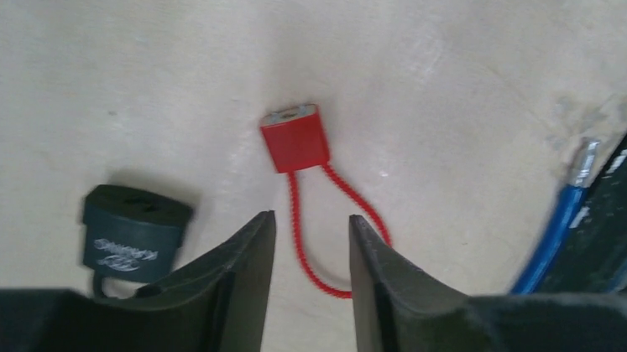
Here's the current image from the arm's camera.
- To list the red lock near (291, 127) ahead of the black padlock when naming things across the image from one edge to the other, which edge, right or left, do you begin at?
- right
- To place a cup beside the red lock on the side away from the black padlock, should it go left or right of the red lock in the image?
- right
